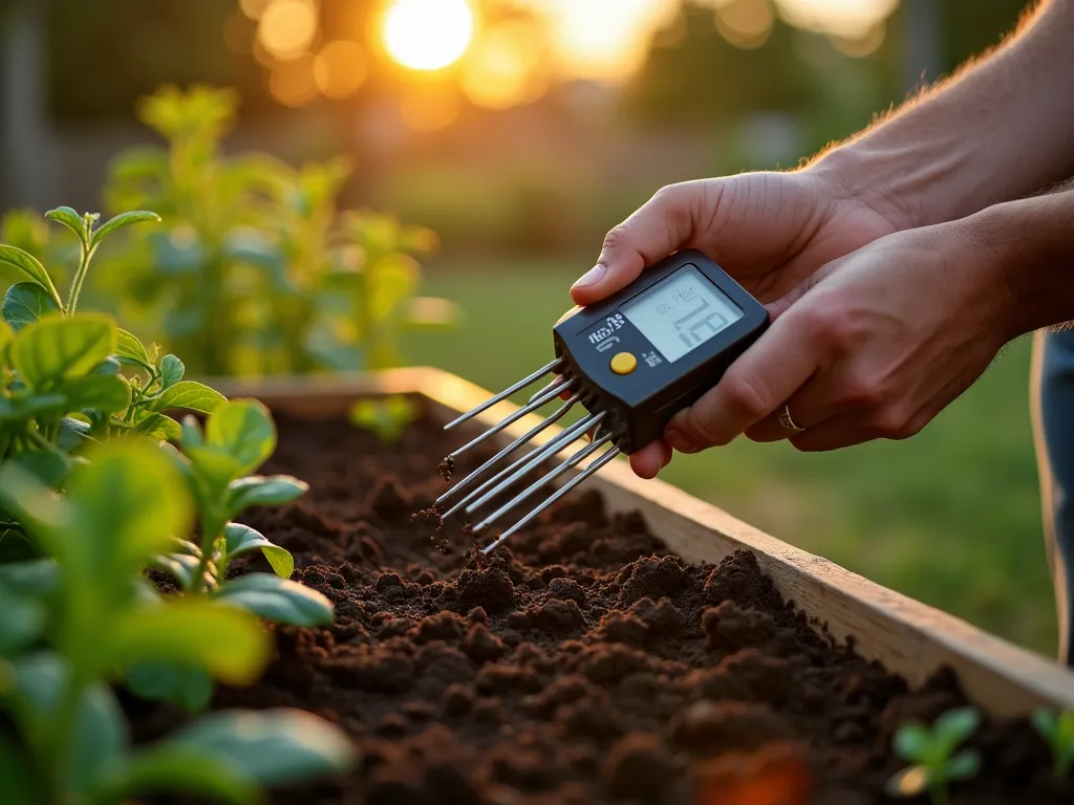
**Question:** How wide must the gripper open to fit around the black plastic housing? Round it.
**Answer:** That'd be about 2 in.

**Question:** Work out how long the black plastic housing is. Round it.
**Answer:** Around 3 in long.

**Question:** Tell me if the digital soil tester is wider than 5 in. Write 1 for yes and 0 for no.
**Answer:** 0

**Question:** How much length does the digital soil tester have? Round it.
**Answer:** Maybe 6 in.

